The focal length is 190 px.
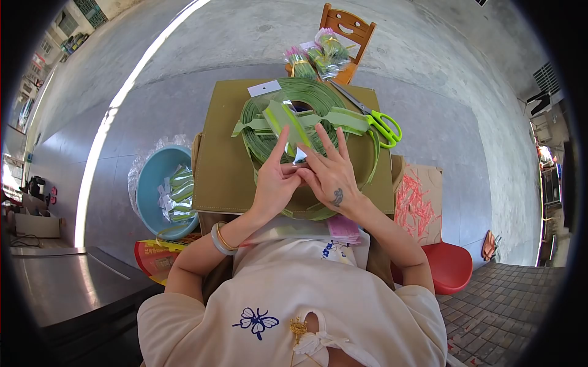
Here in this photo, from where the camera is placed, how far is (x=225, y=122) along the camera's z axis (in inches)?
16.20

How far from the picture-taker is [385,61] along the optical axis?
110.5 cm

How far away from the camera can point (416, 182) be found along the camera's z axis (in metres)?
0.587

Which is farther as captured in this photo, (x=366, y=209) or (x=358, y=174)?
(x=358, y=174)

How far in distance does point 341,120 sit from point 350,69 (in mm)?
581

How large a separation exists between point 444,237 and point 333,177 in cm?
113.0

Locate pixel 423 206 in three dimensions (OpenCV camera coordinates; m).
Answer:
(0.512, 0.086, 0.584)

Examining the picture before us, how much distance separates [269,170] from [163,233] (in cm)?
56.7

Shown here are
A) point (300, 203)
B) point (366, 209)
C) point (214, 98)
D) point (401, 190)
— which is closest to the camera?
point (366, 209)

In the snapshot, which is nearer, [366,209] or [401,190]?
[366,209]

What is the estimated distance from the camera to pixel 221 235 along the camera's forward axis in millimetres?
288

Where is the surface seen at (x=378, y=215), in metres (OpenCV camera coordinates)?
(0.153, 0.054, 0.294)

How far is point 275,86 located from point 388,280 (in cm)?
49.6

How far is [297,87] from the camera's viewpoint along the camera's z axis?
382mm

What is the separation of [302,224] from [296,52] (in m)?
0.682

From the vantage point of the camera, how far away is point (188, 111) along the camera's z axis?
100.3cm

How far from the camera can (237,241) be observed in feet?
0.970

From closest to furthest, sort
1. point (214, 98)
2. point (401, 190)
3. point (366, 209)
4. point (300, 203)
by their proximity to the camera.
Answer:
point (366, 209), point (300, 203), point (214, 98), point (401, 190)

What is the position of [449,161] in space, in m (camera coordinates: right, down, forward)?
(1.128, -0.163, 0.956)

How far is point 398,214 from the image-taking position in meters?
0.574

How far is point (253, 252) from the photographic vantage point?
35.4 cm

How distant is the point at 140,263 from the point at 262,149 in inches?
24.78
